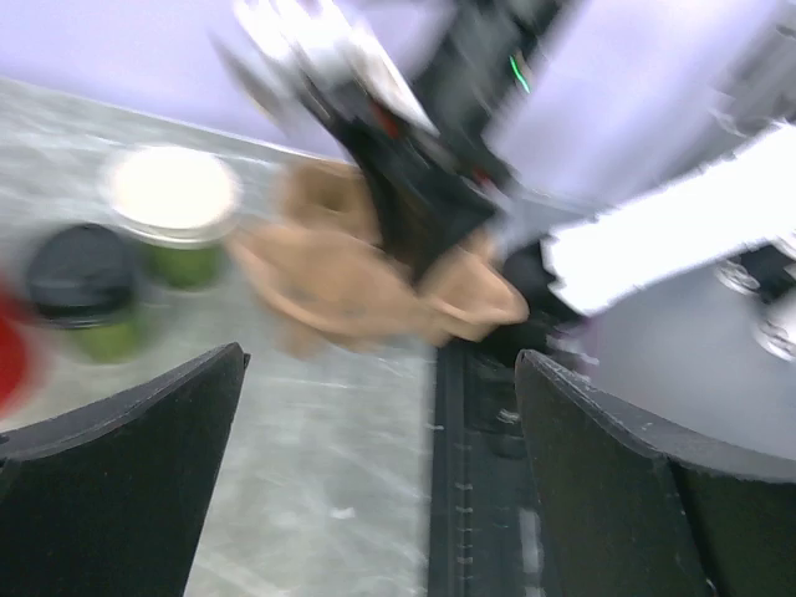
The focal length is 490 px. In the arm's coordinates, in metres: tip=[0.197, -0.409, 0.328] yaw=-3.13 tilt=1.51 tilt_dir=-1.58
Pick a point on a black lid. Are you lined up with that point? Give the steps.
Black lid: at (81, 273)
Spot straight below the gripper: (296, 539)
Error right in the picture ≈ -0.182 m
Error up in the picture ≈ 0.142 m
Picture right, in the arm's axes = (cos(yaw), sin(yaw)) = (cos(-3.13), sin(-3.13)) = (-1.000, -0.012)
Picture up, in the arm's axes = (-sin(yaw), cos(yaw)) = (0.012, -1.000)
Move = error right × picture right + error up × picture up = -0.182 × (-1.000, -0.012) + 0.142 × (0.012, -1.000) = (0.184, -0.140) m
Goal = tip + move = (0.197, -0.409) + (0.184, -0.140) = (0.381, -0.549) m
Length of the move = √(0.184² + (-0.140)²) = 0.231 m
Lined up (within 0.02 m)? 0.231 ≥ 0.02, so no
